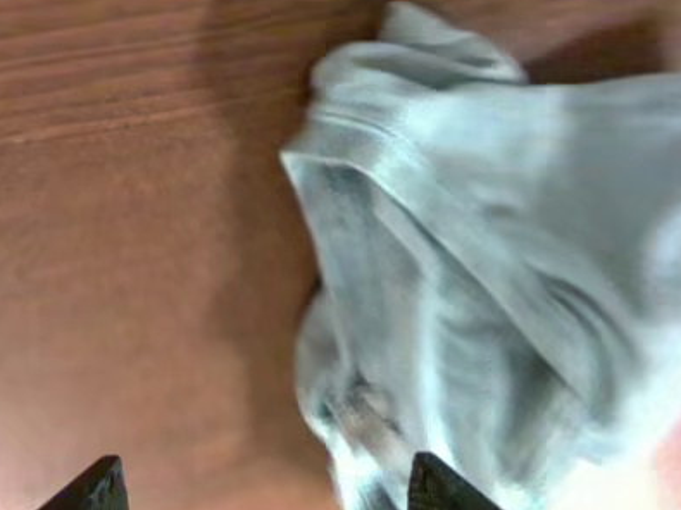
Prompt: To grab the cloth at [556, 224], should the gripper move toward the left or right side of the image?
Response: right

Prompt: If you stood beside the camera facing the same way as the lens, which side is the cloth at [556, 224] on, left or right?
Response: right

